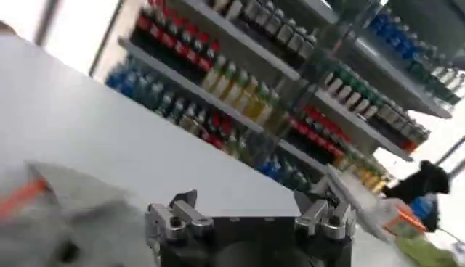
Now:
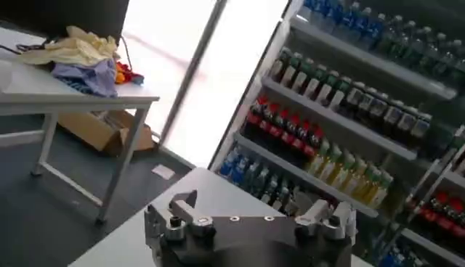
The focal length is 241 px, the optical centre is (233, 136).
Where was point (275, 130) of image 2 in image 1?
[168, 39]
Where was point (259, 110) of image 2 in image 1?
[149, 13]
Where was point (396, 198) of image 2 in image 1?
[278, 114]
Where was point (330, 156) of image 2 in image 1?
[224, 72]
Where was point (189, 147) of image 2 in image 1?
[76, 61]
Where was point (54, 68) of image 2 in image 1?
out of view
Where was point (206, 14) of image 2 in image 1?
out of view
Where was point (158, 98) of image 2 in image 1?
out of view
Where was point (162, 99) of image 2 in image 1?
out of view
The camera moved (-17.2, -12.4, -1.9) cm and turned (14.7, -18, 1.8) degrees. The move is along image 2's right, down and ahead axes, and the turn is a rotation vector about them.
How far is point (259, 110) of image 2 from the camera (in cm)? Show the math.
In image 1: (149, 13)
Lens distortion: small
With the camera's turn undone = (149, 13) rotated by (-14.7, 18, -1.8) degrees = (229, 89)
Disparity in x = 229 - 259 = -30 px
Pixels from centre = 229 - 233 = -4 px
Depth = (focal length * move right - pixels from centre * move ahead) / disparity = (241 * (-17.2) - (-4) * (-1.9)) / (-30) = (-4145.2 - 7.6) / (-30) = -4152.8 / (-30) = 138.4 cm
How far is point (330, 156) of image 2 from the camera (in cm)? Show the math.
In image 1: (224, 72)
Lens distortion: small
With the camera's turn undone = (224, 72) rotated by (-14.7, 18, -1.8) degrees = (300, 134)
Disparity in x = 300 - 330 = -30 px
Pixels from centre = 300 - 233 = 67 px
Depth = (focal length * move right - pixels from centre * move ahead) / disparity = (241 * (-17.2) - 67 * (-1.9)) / (-30) = (-4145.2 - (-127.3)) / (-30) = -4017.9 / (-30) = 133.9 cm
